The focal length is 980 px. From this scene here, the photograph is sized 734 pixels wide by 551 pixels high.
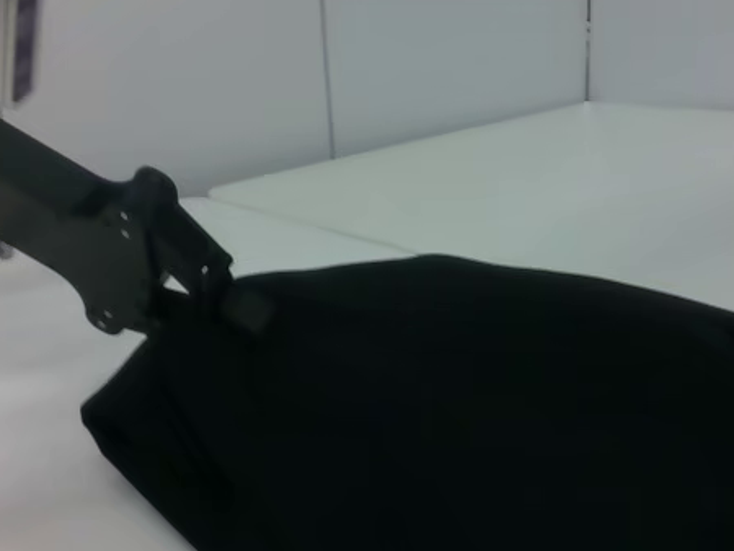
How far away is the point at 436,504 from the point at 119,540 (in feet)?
0.391

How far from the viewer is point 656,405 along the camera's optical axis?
424 mm

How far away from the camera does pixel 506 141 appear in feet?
3.562

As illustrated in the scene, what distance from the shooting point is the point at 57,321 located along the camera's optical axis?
61.1cm

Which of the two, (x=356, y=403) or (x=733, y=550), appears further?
(x=356, y=403)

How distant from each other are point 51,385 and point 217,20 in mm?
534

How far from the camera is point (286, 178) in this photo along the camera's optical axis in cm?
96.8

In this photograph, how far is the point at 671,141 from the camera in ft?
3.363

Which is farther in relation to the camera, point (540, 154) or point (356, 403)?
point (540, 154)

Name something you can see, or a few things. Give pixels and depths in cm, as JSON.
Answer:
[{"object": "shirt", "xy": [532, 449], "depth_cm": 40.0}]

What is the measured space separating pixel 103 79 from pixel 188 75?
8.4cm

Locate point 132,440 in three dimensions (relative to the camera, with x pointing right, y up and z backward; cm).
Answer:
(-10.2, -7.2, -43.7)

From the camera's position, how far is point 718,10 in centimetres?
111.0

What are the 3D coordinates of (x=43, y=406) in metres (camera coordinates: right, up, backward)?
(-0.159, -0.065, -0.493)

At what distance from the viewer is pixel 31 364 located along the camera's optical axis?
21.51 inches

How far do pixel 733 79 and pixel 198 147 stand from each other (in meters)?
0.608

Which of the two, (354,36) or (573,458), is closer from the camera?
(573,458)

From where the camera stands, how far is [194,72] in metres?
0.956
